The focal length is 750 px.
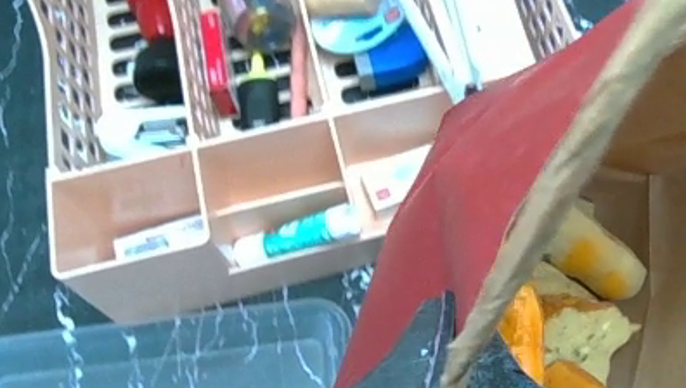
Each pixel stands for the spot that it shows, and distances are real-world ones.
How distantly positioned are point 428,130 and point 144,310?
20.8cm

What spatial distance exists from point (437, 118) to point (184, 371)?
22.2 centimetres

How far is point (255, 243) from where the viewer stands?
18.72 inches

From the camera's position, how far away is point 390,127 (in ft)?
1.535

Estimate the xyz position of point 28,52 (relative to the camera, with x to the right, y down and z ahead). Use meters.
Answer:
(-0.234, -0.107, 0.619)

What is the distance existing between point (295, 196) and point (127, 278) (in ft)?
0.340

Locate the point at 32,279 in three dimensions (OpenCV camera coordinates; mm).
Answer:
(-200, 57, 527)

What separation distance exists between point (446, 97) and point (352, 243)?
10.5cm

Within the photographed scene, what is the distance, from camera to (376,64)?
537mm

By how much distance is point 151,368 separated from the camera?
1.595ft

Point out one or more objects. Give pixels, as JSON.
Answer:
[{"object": "fake bread", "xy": [581, 323]}]

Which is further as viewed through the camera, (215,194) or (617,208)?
(215,194)

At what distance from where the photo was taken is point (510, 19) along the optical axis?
20.02 inches

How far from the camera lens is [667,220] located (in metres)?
0.324

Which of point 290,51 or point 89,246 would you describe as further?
point 290,51

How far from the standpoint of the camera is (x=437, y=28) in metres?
0.487

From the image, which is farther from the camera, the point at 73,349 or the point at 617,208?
the point at 73,349

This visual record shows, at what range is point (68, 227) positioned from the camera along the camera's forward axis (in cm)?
45.6
